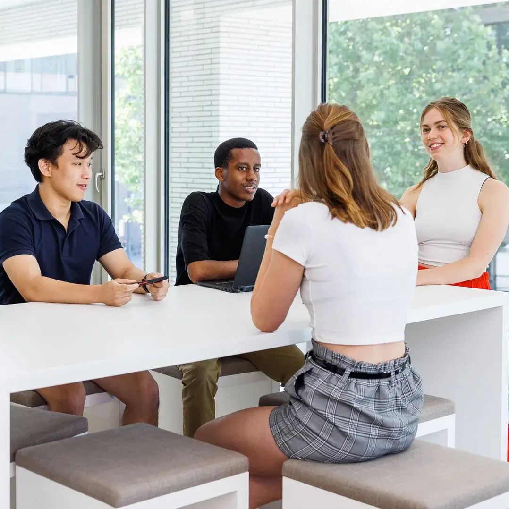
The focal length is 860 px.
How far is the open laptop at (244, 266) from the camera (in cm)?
291.0
